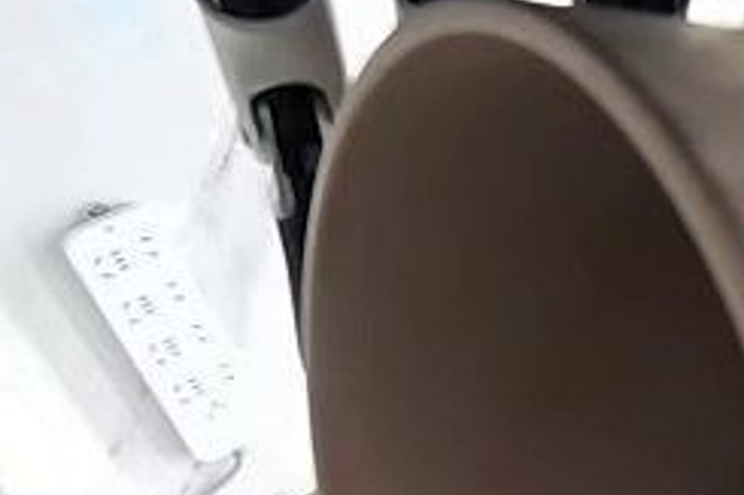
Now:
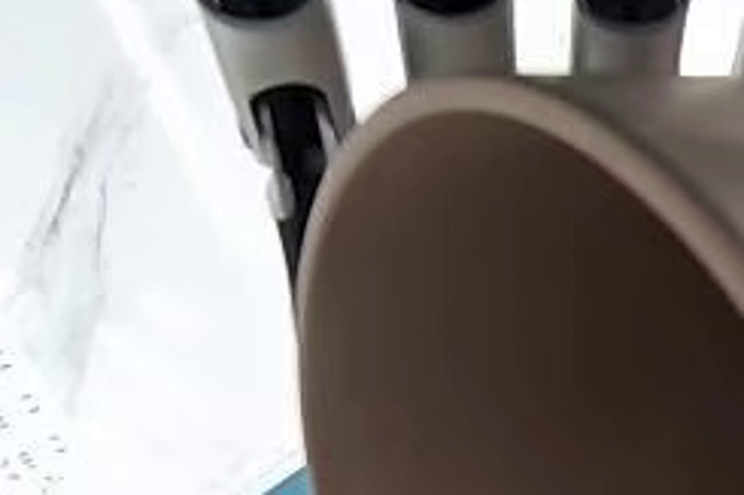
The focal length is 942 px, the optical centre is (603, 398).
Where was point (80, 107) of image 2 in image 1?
hidden
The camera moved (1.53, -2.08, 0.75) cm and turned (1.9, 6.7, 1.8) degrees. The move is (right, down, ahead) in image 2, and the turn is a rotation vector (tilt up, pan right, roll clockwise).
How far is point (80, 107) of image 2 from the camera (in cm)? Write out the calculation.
In image 1: hidden, so can't triangulate
Depth by eye ≈ 71.3 cm
